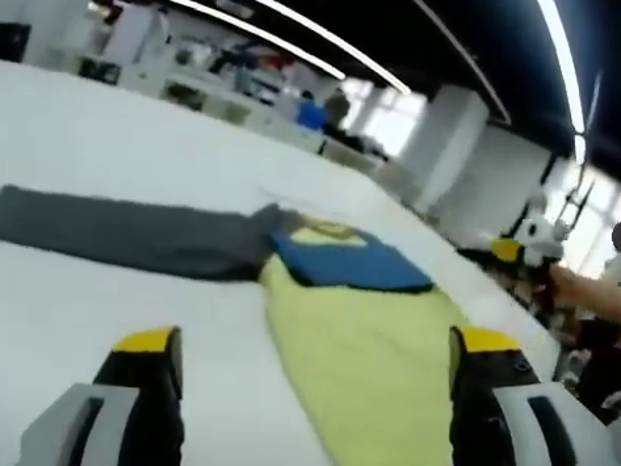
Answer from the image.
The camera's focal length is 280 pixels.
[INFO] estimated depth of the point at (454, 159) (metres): 4.0
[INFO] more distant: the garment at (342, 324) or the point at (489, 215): point at (489, 215)
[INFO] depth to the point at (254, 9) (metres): 4.3
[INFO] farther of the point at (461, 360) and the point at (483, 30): point at (483, 30)
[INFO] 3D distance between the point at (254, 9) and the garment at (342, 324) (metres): 6.3
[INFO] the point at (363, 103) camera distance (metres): 5.7
